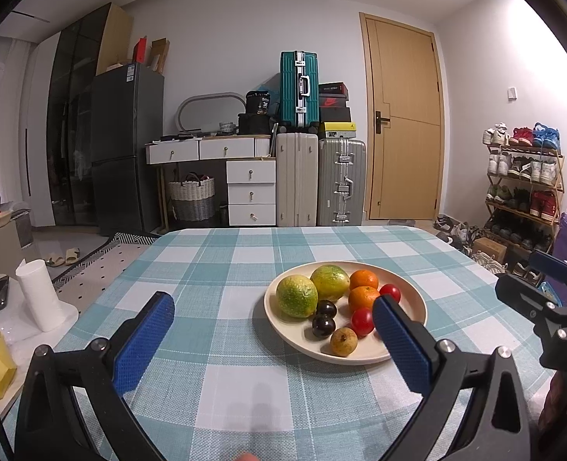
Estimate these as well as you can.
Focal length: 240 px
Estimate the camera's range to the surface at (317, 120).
154.5 centimeters.
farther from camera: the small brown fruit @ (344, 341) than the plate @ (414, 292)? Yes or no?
No
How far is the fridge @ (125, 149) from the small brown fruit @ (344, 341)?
approx 188.1 centimeters
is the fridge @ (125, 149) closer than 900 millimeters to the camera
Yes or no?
No
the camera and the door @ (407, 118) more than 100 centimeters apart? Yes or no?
Yes
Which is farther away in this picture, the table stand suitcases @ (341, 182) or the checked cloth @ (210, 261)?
My answer is the table stand suitcases.
